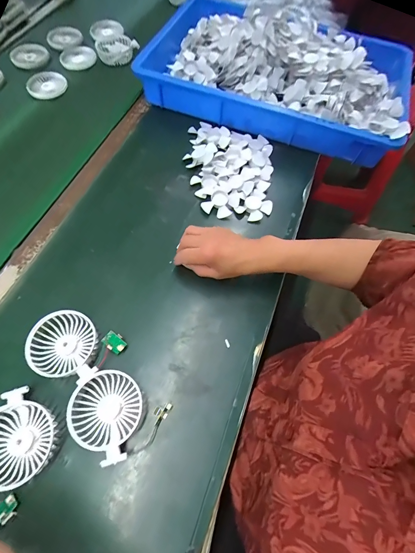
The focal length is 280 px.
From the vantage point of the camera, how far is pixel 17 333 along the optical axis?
0.419m

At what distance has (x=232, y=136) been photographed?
60.3cm

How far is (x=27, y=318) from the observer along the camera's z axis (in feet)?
1.410

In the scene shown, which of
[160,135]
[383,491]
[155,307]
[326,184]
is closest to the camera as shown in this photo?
[383,491]

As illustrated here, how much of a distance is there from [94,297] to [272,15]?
0.704 meters

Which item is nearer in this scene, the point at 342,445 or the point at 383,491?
the point at 383,491

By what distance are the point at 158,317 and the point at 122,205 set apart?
22.7 centimetres

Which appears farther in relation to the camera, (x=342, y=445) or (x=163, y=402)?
(x=163, y=402)

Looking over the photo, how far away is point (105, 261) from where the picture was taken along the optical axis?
482mm

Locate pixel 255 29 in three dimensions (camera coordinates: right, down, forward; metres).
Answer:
(0.105, -0.540, 0.611)

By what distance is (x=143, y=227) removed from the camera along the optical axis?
50.8 cm

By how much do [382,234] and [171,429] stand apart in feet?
3.489

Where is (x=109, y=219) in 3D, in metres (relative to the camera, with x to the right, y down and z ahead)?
(-0.177, -0.103, 0.505)

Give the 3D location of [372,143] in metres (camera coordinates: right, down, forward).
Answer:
(0.304, -0.244, 0.516)

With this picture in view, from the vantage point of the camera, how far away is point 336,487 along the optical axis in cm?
22.7

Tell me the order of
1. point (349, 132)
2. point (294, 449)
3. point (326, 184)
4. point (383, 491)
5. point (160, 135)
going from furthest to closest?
point (326, 184) > point (160, 135) > point (349, 132) > point (294, 449) > point (383, 491)

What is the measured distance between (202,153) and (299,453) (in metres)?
0.527

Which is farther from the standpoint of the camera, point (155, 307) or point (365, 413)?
point (155, 307)

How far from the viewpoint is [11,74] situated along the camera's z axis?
67.0 centimetres

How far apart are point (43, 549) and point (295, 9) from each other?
1.155 m

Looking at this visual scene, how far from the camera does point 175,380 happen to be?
0.397 m

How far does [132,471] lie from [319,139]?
63.7 centimetres

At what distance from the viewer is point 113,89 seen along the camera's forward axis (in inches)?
27.83
